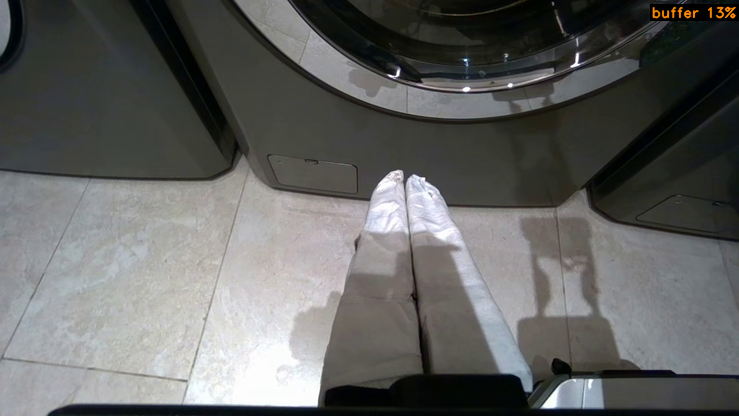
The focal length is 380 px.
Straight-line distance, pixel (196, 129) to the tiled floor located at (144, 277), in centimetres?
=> 30.4 centimeters
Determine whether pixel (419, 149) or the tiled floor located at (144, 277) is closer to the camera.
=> pixel (419, 149)
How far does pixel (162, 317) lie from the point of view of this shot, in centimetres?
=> 69.3 centimeters
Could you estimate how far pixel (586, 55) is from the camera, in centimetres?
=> 41.7 centimeters
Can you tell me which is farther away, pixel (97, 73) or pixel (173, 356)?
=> pixel (173, 356)
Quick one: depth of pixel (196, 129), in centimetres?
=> 66.2 centimeters
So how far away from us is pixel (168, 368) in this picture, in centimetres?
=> 65.8 centimeters
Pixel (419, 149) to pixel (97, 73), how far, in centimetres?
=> 46.8 centimeters
